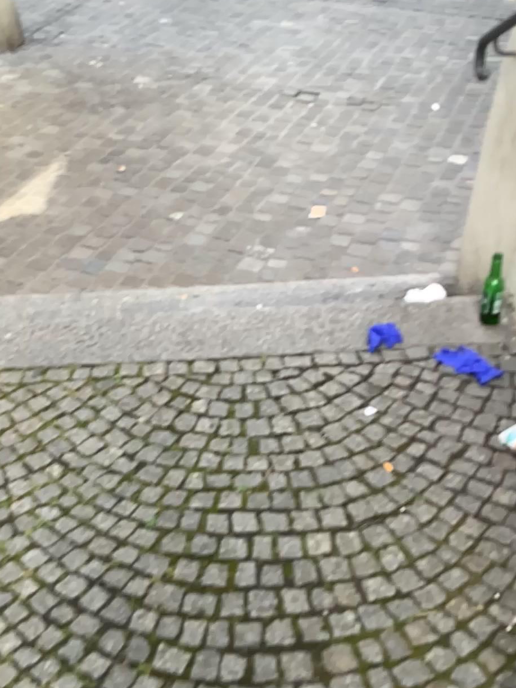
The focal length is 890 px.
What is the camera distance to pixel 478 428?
2.22 m

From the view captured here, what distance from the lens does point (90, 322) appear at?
2.63 metres

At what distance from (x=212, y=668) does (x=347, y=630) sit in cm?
27

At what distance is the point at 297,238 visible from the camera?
3874mm

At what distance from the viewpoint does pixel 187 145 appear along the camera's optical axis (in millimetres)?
4693

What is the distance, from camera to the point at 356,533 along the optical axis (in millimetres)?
1958

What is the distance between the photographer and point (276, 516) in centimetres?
201

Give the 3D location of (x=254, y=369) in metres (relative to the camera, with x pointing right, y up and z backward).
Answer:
(-0.01, -0.07, -2.46)

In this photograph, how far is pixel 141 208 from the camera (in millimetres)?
4101

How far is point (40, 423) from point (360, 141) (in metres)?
2.92

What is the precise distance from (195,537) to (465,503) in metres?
0.61

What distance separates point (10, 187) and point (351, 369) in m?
2.50

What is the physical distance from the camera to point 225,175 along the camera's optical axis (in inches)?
173

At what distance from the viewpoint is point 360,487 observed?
208cm

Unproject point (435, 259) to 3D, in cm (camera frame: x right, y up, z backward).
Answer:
(74, 35, -371)

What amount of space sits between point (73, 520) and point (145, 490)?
179mm

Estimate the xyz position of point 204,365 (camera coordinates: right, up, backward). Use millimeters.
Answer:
(-150, -58, -2474)

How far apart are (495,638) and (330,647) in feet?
1.03
